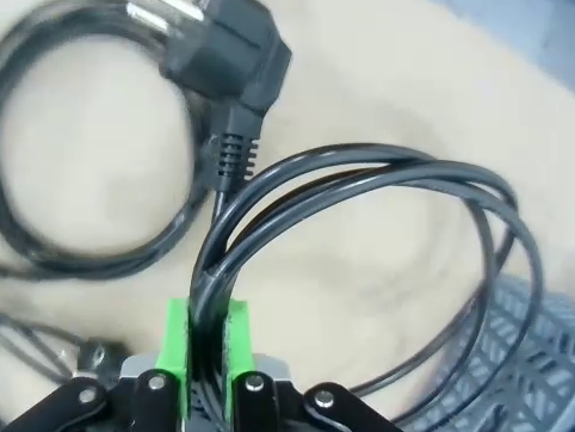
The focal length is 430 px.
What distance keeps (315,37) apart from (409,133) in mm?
78

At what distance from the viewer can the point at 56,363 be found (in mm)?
239

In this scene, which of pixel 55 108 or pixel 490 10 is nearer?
pixel 55 108

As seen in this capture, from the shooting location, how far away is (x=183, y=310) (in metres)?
0.135

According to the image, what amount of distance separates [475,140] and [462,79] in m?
0.039

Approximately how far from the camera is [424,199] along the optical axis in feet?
0.852

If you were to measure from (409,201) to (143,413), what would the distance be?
0.210 m

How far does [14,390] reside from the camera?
0.267 m

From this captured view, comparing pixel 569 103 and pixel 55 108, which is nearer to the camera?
pixel 55 108

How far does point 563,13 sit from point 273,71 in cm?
142.8

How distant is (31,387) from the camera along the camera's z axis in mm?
268

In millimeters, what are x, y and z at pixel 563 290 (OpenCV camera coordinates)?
(221, 59, 295)

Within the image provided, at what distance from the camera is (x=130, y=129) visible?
0.753 ft

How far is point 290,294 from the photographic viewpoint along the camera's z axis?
0.267 m

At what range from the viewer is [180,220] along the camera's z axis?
0.232m

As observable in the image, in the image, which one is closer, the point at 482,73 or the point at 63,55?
the point at 63,55

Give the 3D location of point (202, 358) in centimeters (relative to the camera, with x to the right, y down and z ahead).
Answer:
(-2.8, 4.8, 13.8)

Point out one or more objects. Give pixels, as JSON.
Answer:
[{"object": "coiled black cable", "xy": [356, 159]}]
